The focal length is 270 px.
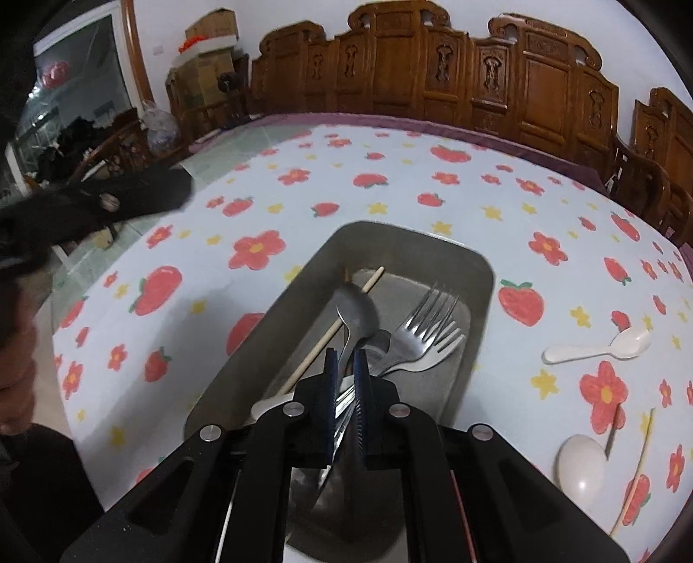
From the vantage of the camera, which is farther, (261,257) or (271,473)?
(261,257)

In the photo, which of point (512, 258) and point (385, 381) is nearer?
point (385, 381)

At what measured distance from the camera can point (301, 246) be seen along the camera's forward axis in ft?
0.924

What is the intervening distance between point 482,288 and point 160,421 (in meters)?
0.274

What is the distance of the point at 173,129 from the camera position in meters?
1.226

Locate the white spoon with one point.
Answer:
(602,349)

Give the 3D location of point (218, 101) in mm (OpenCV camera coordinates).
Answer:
(-826, -1244, 1265)

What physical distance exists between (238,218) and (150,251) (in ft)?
0.508

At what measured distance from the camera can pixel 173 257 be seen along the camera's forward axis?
0.304 metres

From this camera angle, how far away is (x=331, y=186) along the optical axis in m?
0.364

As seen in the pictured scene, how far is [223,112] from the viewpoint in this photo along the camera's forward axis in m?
1.317

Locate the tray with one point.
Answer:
(481, 277)

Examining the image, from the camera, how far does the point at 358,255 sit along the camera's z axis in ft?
0.748

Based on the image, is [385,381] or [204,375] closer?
[385,381]

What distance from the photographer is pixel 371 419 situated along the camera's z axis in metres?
0.079

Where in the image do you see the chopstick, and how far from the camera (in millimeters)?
(334, 329), 201 millimeters

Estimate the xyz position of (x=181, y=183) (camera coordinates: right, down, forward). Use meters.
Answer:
(-0.066, -0.044, 0.086)

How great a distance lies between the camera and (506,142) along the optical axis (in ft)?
2.564

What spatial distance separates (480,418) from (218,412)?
167 mm
